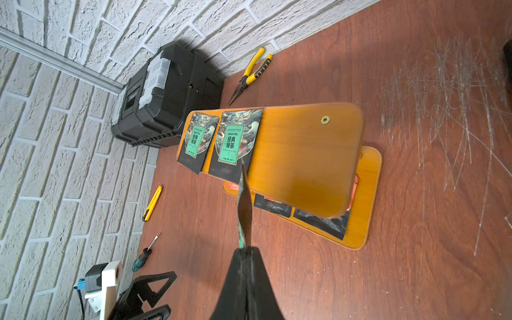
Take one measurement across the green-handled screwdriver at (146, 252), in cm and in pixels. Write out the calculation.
Physical span ≈ 16.0 cm
Edge pixels: (133, 271), (159, 234)
Span in the image = sqrt((159 - 133)^2 + (271 - 234)^2) = 45 px
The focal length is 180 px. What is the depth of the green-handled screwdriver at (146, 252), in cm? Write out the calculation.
Distance = focal length * physical span / span in the image = 180 * 16.0 / 45 = 64.0 cm
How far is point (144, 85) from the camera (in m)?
0.482
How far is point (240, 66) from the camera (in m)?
0.543
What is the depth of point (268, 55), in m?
0.443
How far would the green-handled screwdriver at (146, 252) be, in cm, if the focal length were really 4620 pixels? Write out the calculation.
Distance = focal length * physical span / span in the image = 4620 * 16.0 / 45 = 1642.7 cm
